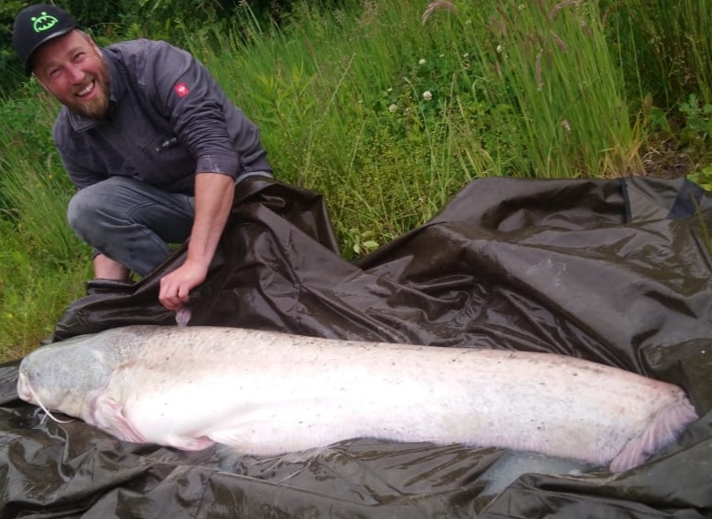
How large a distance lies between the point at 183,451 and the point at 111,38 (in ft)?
24.2

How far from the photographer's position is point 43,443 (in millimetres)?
2805

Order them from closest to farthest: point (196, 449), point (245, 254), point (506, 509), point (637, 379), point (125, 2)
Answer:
1. point (506, 509)
2. point (637, 379)
3. point (196, 449)
4. point (245, 254)
5. point (125, 2)

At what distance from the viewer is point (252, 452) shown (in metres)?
2.60

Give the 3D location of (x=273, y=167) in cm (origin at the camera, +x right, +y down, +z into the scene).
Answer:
(-50, -57, 433)

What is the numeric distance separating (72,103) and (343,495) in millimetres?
2381

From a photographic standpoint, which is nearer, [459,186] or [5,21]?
[459,186]

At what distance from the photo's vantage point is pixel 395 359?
8.40 ft

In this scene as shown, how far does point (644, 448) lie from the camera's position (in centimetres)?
212

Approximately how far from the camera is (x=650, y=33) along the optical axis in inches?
152

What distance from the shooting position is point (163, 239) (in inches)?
158

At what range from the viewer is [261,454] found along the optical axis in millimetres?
2588

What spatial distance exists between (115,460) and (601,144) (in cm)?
269

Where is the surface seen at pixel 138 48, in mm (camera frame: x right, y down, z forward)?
(-1104, -1069, 3570)

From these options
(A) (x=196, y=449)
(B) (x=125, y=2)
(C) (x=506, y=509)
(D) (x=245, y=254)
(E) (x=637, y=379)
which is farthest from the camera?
(B) (x=125, y=2)

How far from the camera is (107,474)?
2457 millimetres

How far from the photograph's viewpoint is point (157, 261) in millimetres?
3830

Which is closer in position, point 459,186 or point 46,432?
point 46,432

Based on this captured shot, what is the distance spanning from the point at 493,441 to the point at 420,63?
9.60 feet

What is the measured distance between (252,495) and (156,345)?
3.52ft

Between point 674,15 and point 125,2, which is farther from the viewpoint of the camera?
point 125,2

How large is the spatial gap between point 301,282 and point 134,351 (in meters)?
0.79

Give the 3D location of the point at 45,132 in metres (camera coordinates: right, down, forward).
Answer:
(-2.65, -1.08, 6.00)
